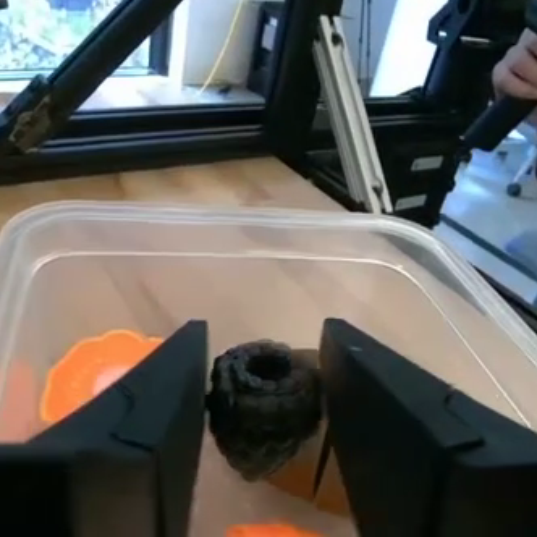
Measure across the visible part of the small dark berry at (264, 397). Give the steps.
Physical size ≈ 2.6 cm
Edge pixels: (264, 340), (264, 477)
Size in pixels = 477 - 340 = 137 px
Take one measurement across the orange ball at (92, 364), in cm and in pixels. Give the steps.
Physical size ≈ 4.3 cm
Edge pixels: (41, 403), (135, 332)
Size in pixels = √((135 - 41)² + (403 - 332)²) = 118 px
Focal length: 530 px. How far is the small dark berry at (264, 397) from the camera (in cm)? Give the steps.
Depth = focal length · physical size / size in pixels = 530 · 2.6 / 137 = 10.1 cm
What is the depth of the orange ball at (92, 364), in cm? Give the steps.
Depth = focal length · physical size / size in pixels = 530 · 4.3 / 118 = 19.3 cm
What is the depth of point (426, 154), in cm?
51.3
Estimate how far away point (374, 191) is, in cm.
37.5
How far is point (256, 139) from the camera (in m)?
0.421
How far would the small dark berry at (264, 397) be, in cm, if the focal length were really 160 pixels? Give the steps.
Depth = focal length · physical size / size in pixels = 160 · 2.6 / 137 = 3.0 cm
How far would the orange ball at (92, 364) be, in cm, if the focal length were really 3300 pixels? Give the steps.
Depth = focal length · physical size / size in pixels = 3300 · 4.3 / 118 = 120.3 cm
